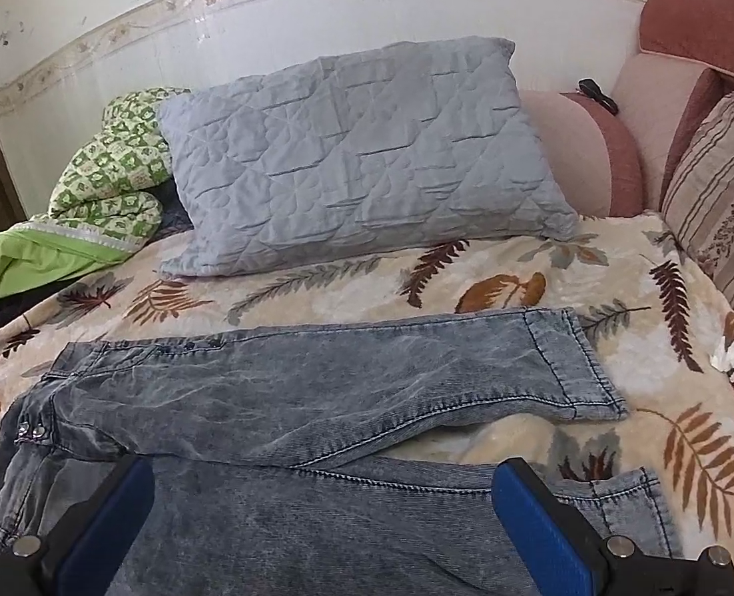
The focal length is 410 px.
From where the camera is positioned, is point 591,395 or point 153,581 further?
point 591,395

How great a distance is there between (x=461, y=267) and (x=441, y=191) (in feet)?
0.372

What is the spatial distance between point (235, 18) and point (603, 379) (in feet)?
3.359

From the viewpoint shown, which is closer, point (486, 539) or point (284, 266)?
point (486, 539)

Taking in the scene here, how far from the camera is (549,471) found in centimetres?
27.4

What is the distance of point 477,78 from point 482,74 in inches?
0.57

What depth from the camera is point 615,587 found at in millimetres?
52

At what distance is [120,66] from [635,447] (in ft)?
4.239

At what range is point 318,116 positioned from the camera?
602mm

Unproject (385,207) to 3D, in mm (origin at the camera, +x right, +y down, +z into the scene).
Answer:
(28, -128, 568)

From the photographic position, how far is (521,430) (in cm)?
29.1

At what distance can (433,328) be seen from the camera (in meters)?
0.446

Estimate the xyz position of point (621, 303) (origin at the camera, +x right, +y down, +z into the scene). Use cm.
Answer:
(32.9, -0.1, 45.4)

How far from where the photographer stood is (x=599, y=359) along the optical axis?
0.388 metres

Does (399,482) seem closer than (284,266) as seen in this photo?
Yes

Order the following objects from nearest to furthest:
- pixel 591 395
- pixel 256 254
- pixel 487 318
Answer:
1. pixel 591 395
2. pixel 487 318
3. pixel 256 254

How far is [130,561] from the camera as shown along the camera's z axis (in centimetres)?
22.1

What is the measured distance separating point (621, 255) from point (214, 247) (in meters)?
0.627

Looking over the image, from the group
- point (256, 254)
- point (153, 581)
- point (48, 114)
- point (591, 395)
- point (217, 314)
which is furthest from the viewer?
point (48, 114)

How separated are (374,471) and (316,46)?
913 millimetres

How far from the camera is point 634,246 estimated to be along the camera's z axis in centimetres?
57.0

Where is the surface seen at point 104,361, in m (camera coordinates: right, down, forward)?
(-0.322, 0.073, 0.425)

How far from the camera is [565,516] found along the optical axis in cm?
7.8
